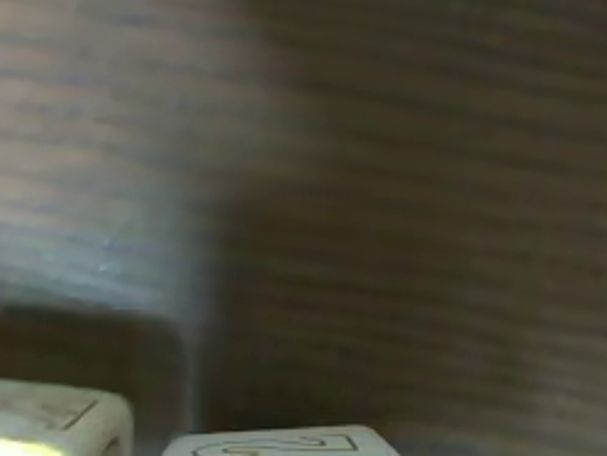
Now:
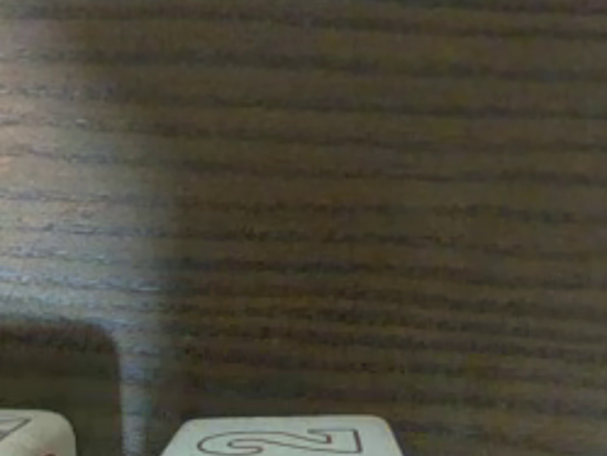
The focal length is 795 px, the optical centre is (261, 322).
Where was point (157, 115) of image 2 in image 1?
[244, 132]
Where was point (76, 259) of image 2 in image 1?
[152, 257]
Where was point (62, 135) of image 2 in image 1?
[152, 139]
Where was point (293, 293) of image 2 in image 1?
[351, 312]
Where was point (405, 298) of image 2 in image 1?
[454, 329]
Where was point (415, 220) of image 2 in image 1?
[472, 258]
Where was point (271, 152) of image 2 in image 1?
[347, 179]
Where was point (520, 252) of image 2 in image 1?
[564, 299]
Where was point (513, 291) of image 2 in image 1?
[552, 333]
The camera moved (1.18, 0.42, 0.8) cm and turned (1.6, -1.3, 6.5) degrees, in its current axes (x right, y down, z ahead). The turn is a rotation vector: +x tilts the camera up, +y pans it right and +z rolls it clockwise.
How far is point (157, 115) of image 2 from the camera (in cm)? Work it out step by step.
Match in image 1: (244, 132)
Lens distortion: small
With the camera's turn undone = (244, 132) rotated by (-1.6, 1.3, -6.5) degrees = (242, 157)
Disparity in x = 242 - 157 = 85 px
Pixels from centre = 242 - 261 = -19 px
Depth = (focal length * move right - pixels from centre * move ahead) / disparity = (795 * 1.18 - (-19) * 0.8) / 85 = (938.1 - (-15.2)) / 85 = 953.3 / 85 = 11.2 cm
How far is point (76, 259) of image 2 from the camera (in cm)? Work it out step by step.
Match in image 1: (152, 257)
Lens distortion: small
With the camera's turn undone = (152, 257) rotated by (-1.6, 1.3, -6.5) degrees = (165, 291)
Disparity in x = 165 - 76 = 89 px
Pixels from centre = 165 - 261 = -96 px
Depth = (focal length * move right - pixels from centre * move ahead) / disparity = (795 * 1.18 - (-96) * 0.8) / 89 = (938.1 - (-76.8)) / 89 = 1014.9 / 89 = 11.4 cm
